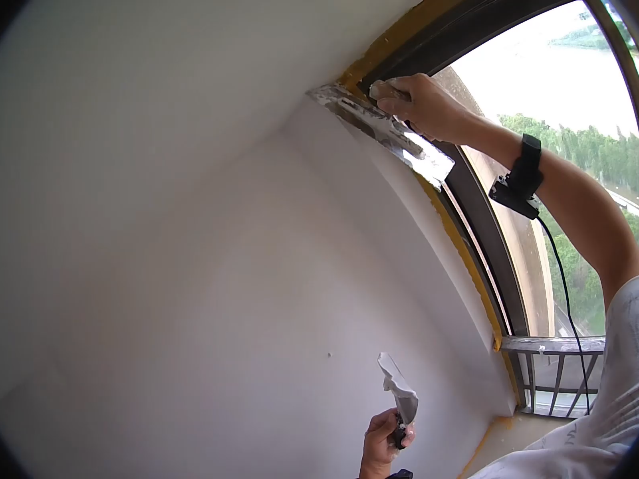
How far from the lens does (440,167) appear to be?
1.037 feet

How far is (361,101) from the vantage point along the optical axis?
1.201 ft

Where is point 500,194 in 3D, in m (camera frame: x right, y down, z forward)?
(0.217, -0.053, 0.233)

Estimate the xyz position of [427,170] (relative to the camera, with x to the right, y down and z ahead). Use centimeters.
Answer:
(14.9, -9.6, 30.8)

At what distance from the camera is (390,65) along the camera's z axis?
11.59 inches

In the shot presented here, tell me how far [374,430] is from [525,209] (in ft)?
1.339

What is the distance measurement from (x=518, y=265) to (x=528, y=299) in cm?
34.1

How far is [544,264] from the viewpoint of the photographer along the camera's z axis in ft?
3.669

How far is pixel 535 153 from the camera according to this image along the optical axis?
0.156m

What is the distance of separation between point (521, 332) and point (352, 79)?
0.814 metres

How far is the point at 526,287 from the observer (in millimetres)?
1070

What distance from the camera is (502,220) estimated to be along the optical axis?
3.114 feet

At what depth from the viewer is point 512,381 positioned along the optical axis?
0.641m

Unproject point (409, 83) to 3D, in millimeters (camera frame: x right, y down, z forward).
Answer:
(111, -192, 242)

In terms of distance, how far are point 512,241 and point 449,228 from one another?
3.074 feet

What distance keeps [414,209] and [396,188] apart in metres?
0.053

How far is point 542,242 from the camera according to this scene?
3.743 ft
